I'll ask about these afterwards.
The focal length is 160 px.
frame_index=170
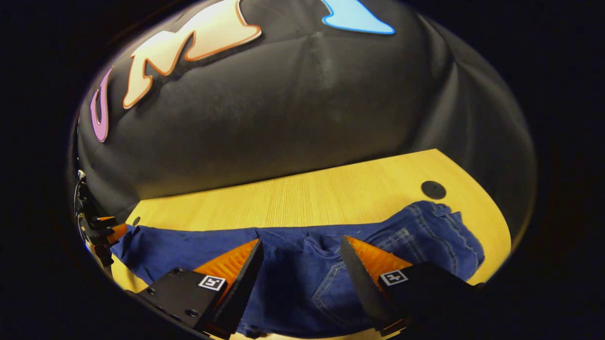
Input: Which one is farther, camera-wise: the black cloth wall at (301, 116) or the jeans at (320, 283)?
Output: The black cloth wall
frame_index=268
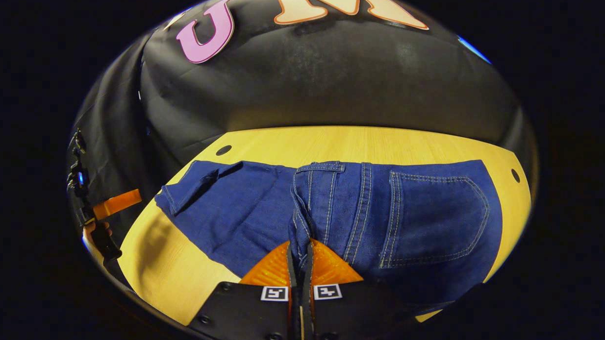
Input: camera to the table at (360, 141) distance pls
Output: 31.9 cm
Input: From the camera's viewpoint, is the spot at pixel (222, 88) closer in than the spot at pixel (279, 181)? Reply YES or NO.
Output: NO
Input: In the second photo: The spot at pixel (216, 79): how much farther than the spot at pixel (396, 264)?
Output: 15.5 cm
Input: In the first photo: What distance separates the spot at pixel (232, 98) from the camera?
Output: 23.1 cm
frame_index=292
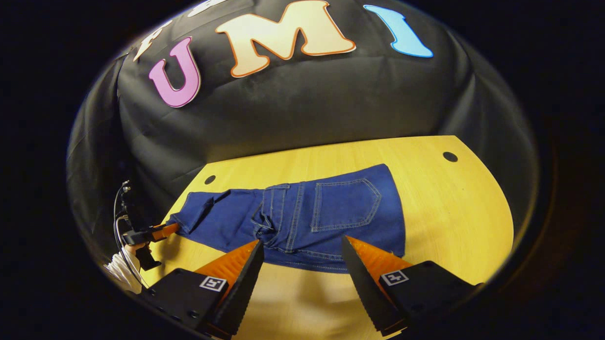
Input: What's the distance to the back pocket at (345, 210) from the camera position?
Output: 26.6 cm
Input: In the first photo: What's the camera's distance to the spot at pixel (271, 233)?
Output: 20.6 cm
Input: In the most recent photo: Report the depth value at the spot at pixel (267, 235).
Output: 27.4 cm
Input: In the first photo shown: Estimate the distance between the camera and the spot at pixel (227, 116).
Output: 25.0 cm
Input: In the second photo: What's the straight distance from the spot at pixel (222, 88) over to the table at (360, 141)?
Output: 35.0 cm
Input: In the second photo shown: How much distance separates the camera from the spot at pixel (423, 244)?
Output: 11.0 cm
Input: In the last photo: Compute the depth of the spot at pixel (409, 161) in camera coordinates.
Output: 38.3 cm
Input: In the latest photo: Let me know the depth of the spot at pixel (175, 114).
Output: 41.5 cm
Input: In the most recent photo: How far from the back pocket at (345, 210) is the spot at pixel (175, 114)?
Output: 67.0 cm
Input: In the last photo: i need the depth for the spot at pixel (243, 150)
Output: 56.1 cm
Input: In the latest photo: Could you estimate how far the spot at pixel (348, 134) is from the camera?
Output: 50.6 cm
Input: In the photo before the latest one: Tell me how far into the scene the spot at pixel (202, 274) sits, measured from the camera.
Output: 13.9 cm
